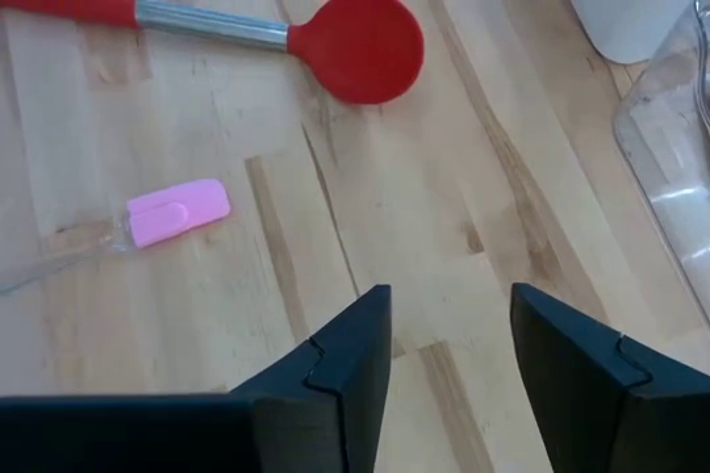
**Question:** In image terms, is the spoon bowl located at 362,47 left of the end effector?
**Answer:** yep

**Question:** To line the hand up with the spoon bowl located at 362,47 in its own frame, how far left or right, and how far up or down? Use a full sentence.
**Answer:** It's 47 mm to the left and 72 mm up in the gripper's frame.

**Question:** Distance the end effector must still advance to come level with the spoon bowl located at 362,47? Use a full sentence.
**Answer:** To be level with the spoon bowl located at 362,47, the gripper must still advance 206 mm.

